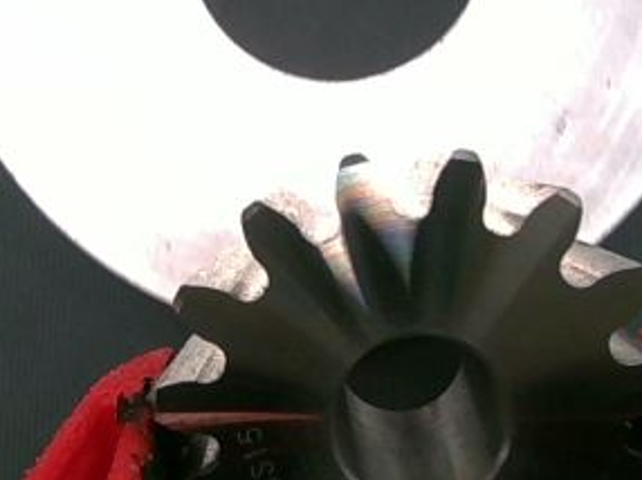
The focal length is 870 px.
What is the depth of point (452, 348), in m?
0.083
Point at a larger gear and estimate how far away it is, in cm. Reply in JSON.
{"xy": [450, 418], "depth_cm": 9.0}
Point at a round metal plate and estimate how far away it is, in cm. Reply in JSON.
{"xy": [115, 99], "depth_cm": 14.9}
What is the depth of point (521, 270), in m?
0.075
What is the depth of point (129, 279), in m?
0.149
